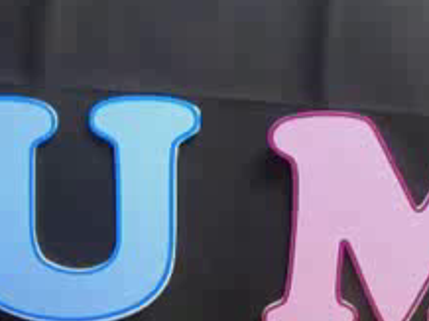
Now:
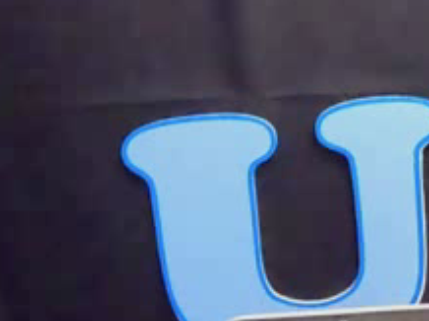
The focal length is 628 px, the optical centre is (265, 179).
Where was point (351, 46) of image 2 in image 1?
[132, 49]
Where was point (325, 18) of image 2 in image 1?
[112, 26]
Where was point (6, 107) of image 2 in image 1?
out of view
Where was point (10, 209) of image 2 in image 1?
out of view
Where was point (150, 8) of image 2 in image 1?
out of view
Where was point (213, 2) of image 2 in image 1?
[25, 5]
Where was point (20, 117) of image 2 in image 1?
out of view
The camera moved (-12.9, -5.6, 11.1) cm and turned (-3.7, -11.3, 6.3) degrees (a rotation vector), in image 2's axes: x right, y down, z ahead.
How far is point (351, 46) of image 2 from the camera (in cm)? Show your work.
In image 1: (132, 49)
Lens distortion: too large to triangulate
Estimated depth ≈ 63.2 cm
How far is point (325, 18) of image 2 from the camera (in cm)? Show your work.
In image 1: (112, 26)
Lens distortion: too large to triangulate
Estimated depth ≈ 63.4 cm
